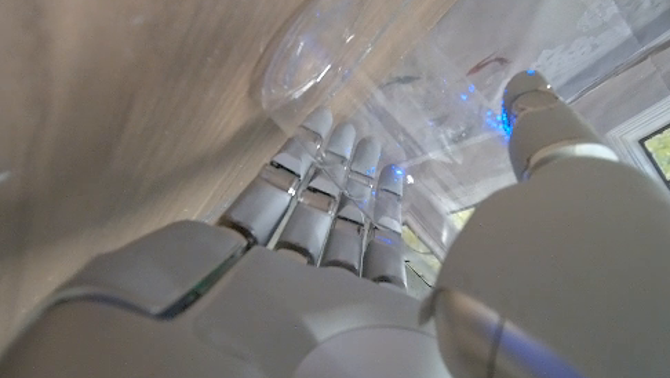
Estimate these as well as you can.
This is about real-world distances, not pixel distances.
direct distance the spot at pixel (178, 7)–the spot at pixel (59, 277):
118 mm
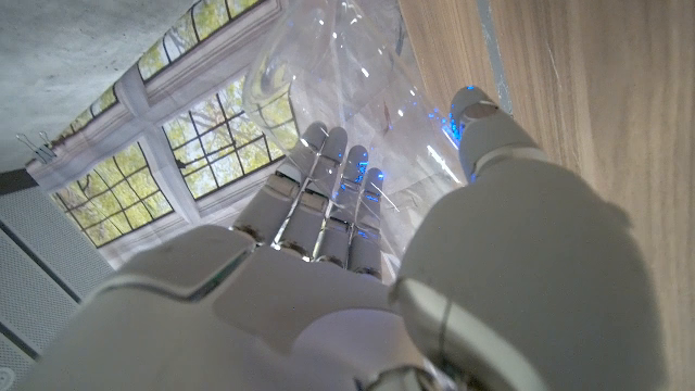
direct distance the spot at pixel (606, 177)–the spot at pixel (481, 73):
149 mm
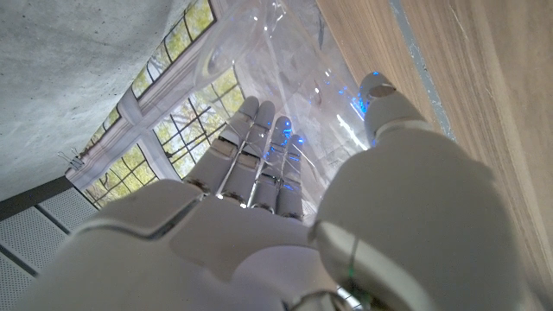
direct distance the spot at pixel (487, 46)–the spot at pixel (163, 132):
645 mm
